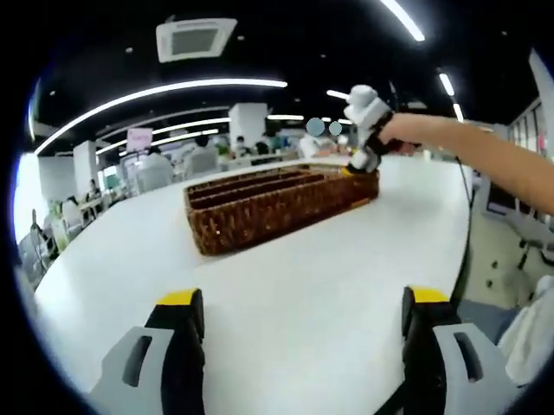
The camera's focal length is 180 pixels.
Query: What is the depth value of the white table at (304, 276) (m)? Roughly is fine.
Result: 0.15 m
Query: What is the direct line distance between the surface at (398, 173) and the white table at (304, 276) (m)? Roughly is fine.
Result: 0.62 m
Query: How far is the brown wicker basket at (277, 202) from me, looking through this camera (m)? Roughly is fine.
Result: 0.22 m
Query: Estimate the true distance between the brown wicker basket at (277, 202) and the surface at (287, 219). Measure in m. Roughly is fine.
Result: 0.03 m
Query: i need the depth for the surface at (287, 219)
Measure in m. Roughly is fine.
Result: 0.23 m
Query: Which of the two, the surface at (227, 303) or the surface at (166, 131), is further from the camera?
Result: the surface at (166, 131)
Query: What is the depth value of the surface at (390, 312) (m)? Roughly is fine.
Result: 0.10 m
